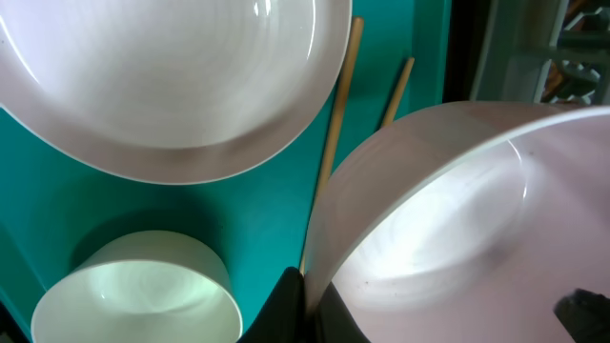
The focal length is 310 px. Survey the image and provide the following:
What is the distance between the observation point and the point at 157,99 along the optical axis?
6.97 inches

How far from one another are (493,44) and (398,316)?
0.148 m

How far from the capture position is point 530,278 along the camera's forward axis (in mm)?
126

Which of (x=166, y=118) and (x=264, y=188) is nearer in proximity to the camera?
(x=166, y=118)

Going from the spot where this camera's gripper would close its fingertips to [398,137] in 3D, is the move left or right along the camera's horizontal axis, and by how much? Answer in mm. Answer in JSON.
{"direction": "right", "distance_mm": 26}

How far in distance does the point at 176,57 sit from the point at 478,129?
16.0cm

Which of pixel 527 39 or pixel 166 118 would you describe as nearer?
pixel 527 39

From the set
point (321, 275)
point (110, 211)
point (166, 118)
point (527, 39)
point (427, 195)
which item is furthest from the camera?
point (110, 211)

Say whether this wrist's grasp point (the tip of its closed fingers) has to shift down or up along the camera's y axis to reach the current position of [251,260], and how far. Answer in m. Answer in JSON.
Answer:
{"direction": "down", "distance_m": 0.035}

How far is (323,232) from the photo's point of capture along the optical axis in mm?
83

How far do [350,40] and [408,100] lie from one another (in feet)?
0.192

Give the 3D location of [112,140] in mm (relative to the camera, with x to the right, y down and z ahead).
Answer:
(-112, -19, 179)

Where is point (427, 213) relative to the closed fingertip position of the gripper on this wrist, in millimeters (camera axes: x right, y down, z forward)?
(48, -18, 25)

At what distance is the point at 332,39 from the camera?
173mm

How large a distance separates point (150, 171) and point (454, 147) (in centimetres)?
16.8

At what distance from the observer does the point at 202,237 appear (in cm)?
22.5

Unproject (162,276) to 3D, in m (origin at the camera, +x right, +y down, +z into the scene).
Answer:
(-0.107, 0.078, 0.229)

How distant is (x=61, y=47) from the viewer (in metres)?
0.158

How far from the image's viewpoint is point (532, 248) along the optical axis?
126 millimetres

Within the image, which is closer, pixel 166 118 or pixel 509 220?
pixel 509 220

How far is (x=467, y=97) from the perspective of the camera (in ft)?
0.614

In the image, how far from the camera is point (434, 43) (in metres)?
0.187

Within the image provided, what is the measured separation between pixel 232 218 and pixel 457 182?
0.156m

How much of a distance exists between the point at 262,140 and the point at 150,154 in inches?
2.65

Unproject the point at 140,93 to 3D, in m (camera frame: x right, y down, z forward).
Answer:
(-0.094, -0.044, 0.174)

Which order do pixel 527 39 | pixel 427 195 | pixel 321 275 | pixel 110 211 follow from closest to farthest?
pixel 321 275
pixel 427 195
pixel 527 39
pixel 110 211

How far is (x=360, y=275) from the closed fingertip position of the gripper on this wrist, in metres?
0.041
